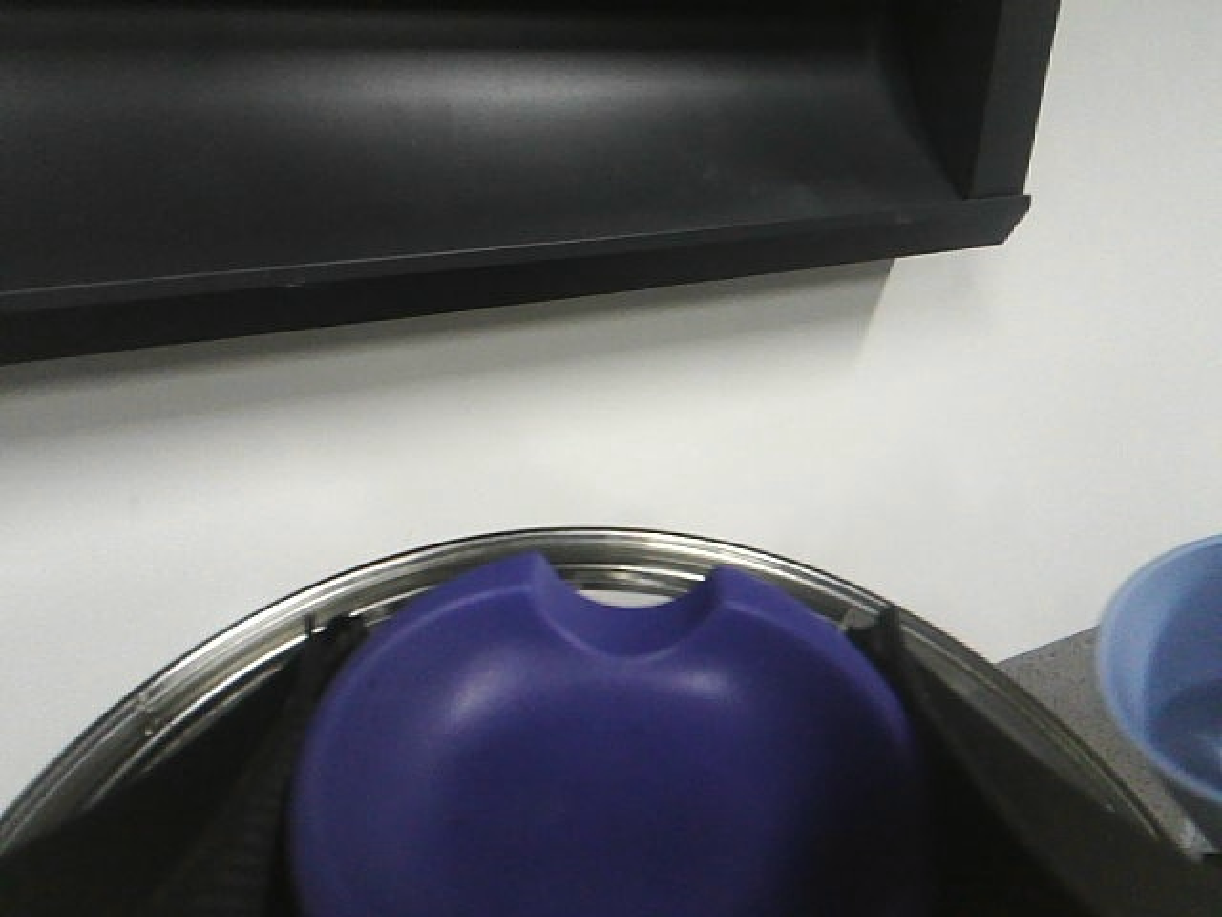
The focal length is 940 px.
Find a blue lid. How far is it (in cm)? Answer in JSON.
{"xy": [531, 749], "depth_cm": 8.8}
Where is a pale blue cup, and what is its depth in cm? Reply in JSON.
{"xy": [1159, 635], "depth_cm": 28.1}
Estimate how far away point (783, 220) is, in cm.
36.1
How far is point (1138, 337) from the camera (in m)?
0.582
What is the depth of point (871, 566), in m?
0.539
